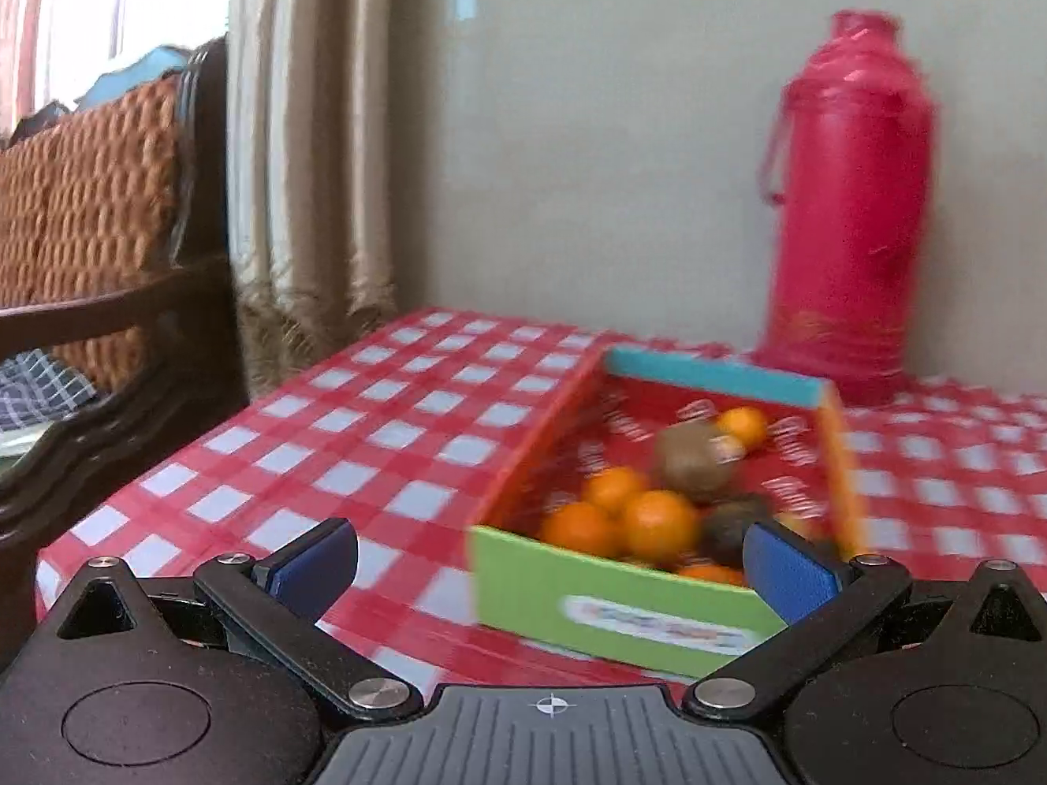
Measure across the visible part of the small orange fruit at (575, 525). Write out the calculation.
Real span ≈ 3.7 cm
Edges: (545, 518), (620, 536)
Span in the image = √((620 - 545)² + (536 - 518)²) = 77 px
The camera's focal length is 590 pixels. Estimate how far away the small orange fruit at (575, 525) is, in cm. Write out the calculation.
Distance from the camera = focal length × real span / span in the image = 590 × 3.7 / 77 = 28.4 cm
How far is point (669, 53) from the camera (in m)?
0.57
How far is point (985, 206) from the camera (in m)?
0.50
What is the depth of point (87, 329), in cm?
49.3
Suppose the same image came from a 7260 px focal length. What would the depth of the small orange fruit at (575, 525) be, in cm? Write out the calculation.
Distance from the camera = focal length × real span / span in the image = 7260 × 3.7 / 77 = 348.9 cm
